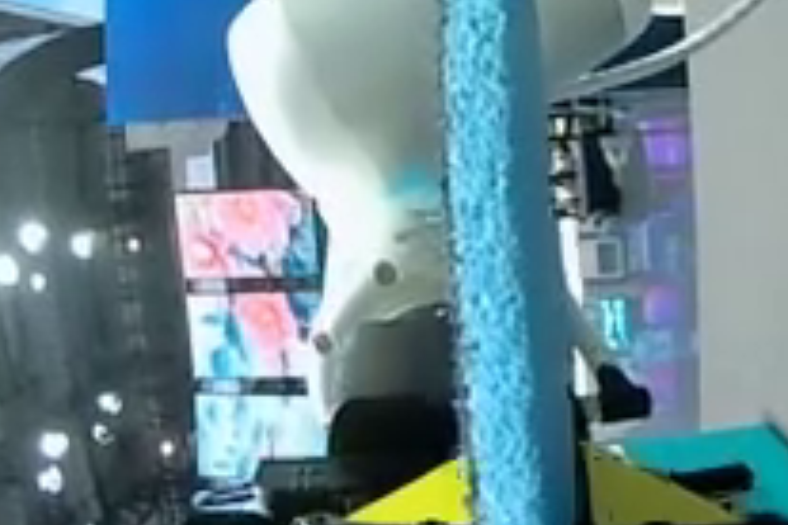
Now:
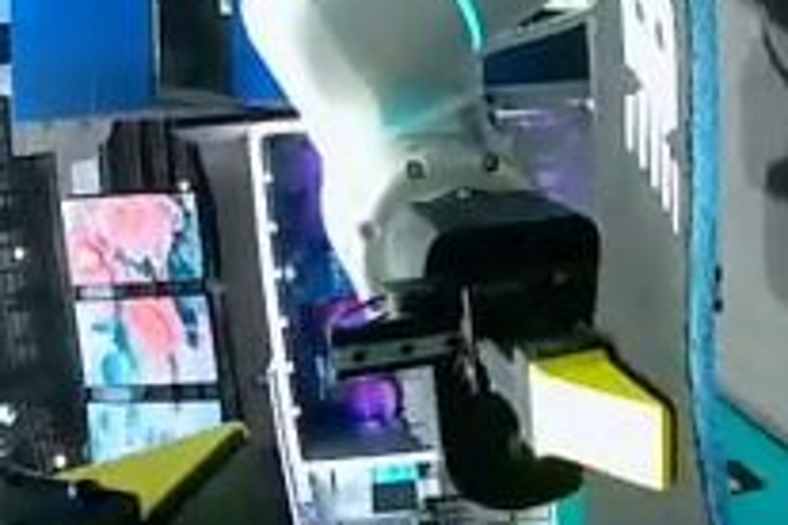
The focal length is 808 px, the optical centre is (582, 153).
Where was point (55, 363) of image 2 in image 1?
[165, 354]
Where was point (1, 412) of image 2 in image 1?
[108, 401]
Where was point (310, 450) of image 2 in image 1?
hidden
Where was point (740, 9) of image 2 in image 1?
out of view
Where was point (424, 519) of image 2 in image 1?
out of view
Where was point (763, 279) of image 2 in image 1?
out of view
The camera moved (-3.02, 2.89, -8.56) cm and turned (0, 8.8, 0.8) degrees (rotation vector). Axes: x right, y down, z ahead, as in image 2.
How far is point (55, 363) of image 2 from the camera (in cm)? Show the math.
Same point in image 1: (165, 354)
Lens distortion: too large to triangulate
Depth ~ 565.7 cm
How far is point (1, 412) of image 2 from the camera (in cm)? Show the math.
Same point in image 1: (108, 401)
Lens distortion: too large to triangulate
Depth ~ 513.2 cm
